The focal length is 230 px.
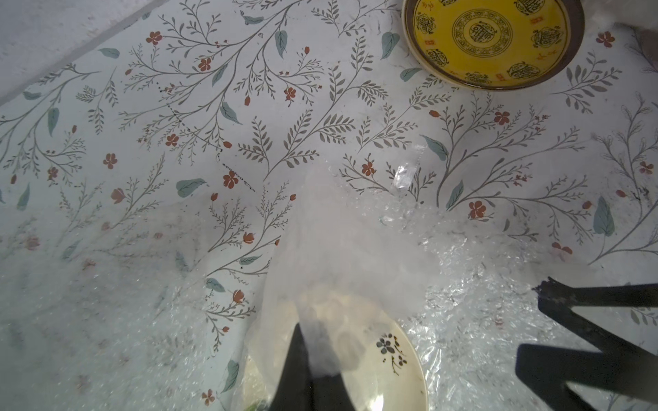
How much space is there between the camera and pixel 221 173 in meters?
0.24

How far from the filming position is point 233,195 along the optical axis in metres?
0.24

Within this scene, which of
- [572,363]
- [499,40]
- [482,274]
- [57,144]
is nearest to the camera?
[572,363]

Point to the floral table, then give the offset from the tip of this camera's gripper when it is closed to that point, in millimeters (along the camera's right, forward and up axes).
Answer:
[249,107], offset (-68, 153, 148)

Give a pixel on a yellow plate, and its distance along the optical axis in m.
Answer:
(493, 39), 0.227 m

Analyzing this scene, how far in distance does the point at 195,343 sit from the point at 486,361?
259 mm

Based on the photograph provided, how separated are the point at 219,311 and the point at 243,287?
31 millimetres

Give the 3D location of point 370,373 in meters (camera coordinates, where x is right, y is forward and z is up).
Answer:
(0.049, 0.196, -0.136)

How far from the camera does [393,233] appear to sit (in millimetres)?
206

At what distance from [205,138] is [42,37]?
0.24m

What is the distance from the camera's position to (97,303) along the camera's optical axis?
23.5 cm

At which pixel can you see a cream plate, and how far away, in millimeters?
(388, 356), 191 millimeters

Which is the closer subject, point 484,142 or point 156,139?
point 484,142

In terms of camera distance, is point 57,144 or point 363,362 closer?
point 363,362

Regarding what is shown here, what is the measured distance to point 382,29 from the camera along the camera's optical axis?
244mm

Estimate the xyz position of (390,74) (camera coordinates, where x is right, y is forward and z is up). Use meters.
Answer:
(0.080, 0.236, 0.125)

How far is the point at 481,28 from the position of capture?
0.756 ft

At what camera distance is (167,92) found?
26.0 centimetres

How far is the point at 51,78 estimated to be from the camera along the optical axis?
11.03 inches

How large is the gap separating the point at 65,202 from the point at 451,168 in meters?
0.41
